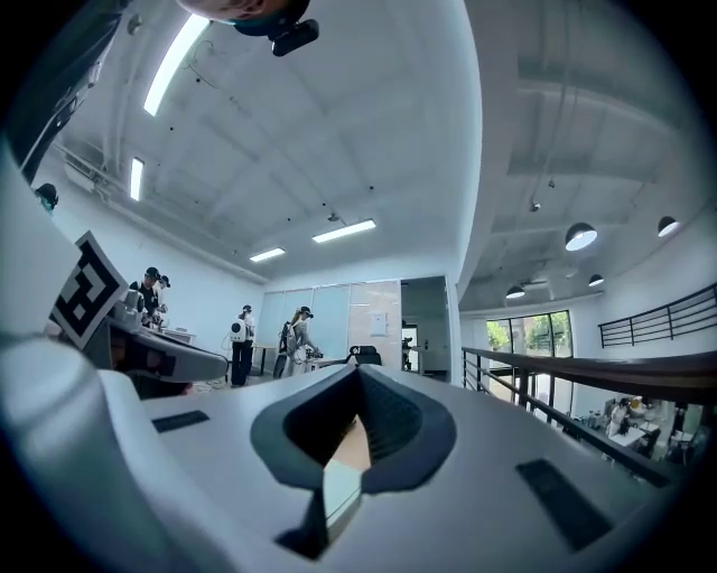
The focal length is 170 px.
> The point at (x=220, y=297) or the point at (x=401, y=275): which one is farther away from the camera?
The point at (x=220, y=297).
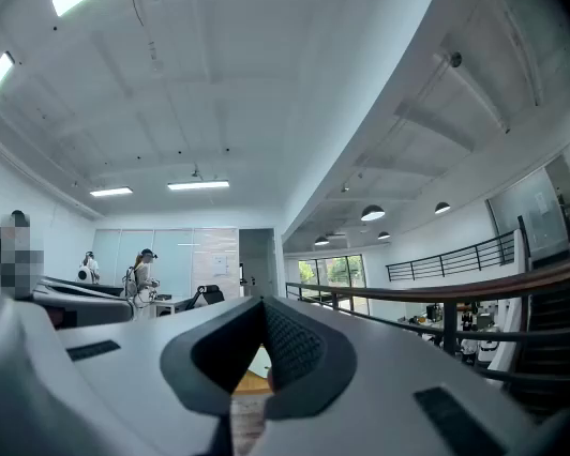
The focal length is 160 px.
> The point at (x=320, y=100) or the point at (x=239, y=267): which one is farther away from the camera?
The point at (x=239, y=267).
